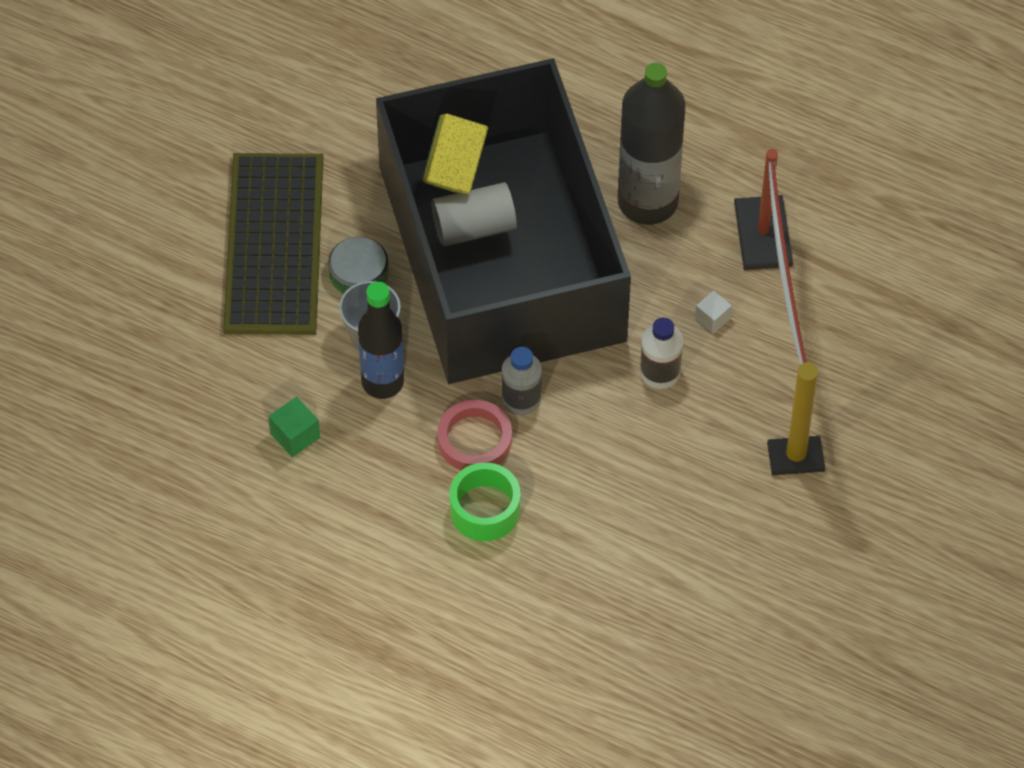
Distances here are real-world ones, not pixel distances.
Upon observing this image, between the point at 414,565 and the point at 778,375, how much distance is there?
0.585m

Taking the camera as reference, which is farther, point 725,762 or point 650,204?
point 650,204

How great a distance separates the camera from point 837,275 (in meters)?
5.115

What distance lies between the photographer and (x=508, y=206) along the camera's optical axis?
5.059 meters

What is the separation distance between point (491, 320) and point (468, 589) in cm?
36.7

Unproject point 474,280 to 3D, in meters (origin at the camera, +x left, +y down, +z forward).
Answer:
(0.053, -0.146, 5.105)

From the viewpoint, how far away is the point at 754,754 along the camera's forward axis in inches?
186.24

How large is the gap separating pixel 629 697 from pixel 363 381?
0.595 meters

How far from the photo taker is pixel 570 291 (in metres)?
4.901

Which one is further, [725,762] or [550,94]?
[550,94]

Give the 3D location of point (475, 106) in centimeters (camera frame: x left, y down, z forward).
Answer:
(5.2, -39.4, 513.3)

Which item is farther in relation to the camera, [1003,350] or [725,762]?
[1003,350]

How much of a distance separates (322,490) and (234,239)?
423 mm

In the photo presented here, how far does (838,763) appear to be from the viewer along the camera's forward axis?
15.499 feet

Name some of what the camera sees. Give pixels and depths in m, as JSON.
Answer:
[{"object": "keyboard", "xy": [274, 244], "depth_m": 5.123}]

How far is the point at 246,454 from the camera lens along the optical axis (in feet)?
16.279

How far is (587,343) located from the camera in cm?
503.0

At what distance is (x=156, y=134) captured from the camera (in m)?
5.237
